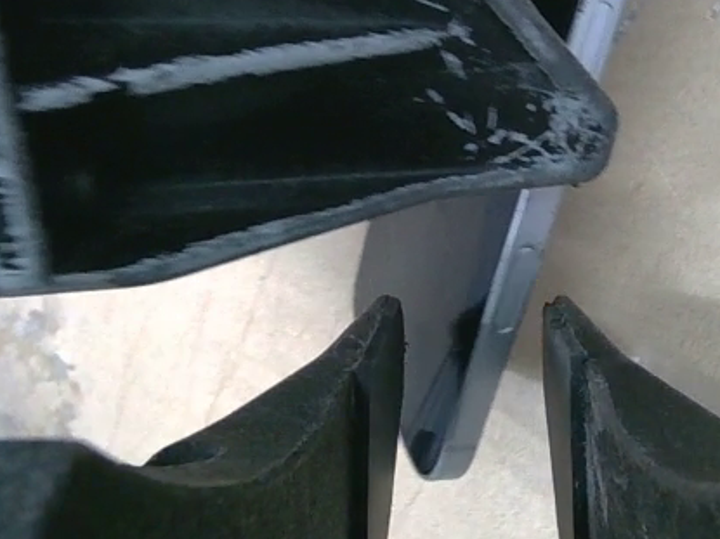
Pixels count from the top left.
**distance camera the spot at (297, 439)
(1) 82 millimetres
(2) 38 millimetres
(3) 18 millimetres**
1

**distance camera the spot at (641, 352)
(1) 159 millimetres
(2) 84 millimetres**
1

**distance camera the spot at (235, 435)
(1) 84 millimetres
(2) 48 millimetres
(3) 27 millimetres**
1

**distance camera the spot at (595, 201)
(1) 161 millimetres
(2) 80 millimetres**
1

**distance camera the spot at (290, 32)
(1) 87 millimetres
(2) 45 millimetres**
1

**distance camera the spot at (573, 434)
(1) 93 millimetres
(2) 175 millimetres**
1

